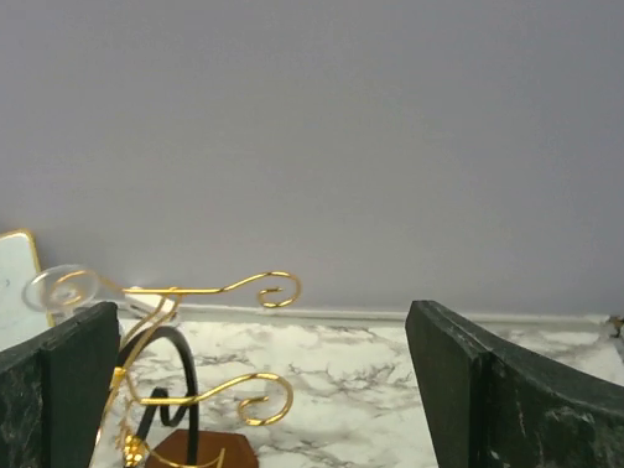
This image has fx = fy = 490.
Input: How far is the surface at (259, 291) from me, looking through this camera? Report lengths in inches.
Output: 31in.
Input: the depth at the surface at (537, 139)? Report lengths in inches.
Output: 24in.
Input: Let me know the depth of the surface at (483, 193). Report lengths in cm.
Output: 65cm.
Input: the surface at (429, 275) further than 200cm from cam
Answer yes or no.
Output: No.
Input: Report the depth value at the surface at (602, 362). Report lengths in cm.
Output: 69cm.
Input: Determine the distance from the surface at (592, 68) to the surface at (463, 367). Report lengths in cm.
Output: 56cm.
